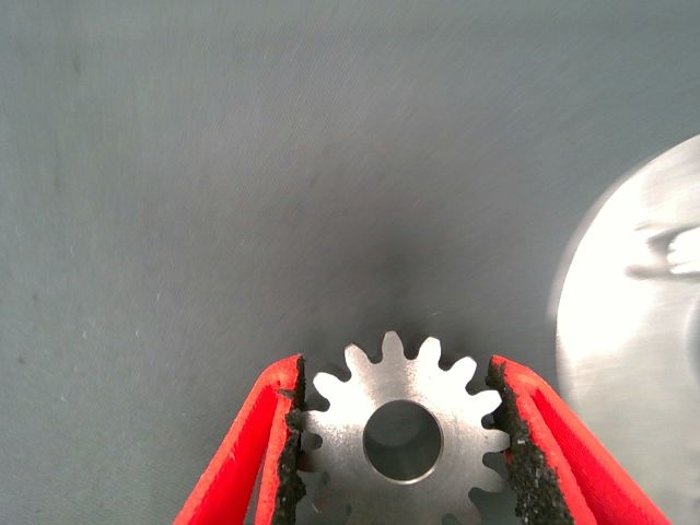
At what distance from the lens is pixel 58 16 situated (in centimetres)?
12.4

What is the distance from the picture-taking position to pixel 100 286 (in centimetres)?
12.7

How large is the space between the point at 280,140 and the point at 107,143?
0.168 ft

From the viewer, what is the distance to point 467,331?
137 mm

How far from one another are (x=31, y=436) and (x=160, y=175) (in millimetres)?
88

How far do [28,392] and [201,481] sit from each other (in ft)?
0.327

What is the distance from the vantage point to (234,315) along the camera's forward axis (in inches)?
5.15

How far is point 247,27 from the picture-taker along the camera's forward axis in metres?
0.128

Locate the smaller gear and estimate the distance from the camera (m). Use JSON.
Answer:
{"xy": [350, 421], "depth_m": 0.079}

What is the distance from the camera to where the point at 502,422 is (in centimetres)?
8.4

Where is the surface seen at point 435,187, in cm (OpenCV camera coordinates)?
(2.5, -2.5, 13.5)

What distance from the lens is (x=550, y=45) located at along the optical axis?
0.136m

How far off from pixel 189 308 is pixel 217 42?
8.1cm

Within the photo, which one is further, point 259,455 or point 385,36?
point 385,36

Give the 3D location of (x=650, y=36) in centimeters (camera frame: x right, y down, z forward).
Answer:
(9.6, -7.6, 13.8)

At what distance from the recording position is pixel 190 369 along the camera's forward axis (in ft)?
0.428

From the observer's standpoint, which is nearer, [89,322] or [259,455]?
[259,455]

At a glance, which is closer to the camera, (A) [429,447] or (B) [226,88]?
(A) [429,447]
